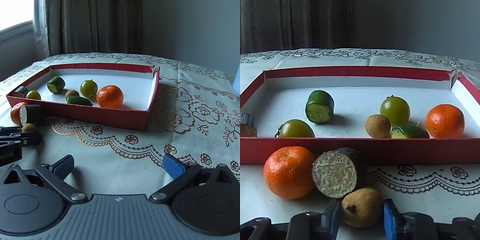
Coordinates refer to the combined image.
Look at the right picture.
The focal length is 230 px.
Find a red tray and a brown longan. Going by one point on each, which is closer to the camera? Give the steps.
Red tray: pixel (363, 150), depth ≈ 19.7 cm
Brown longan: pixel (362, 207), depth ≈ 14.7 cm
Compare the depths: 14.7 < 19.7
Answer: brown longan
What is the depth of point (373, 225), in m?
0.160
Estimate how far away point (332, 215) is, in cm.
10.9
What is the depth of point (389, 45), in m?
1.192
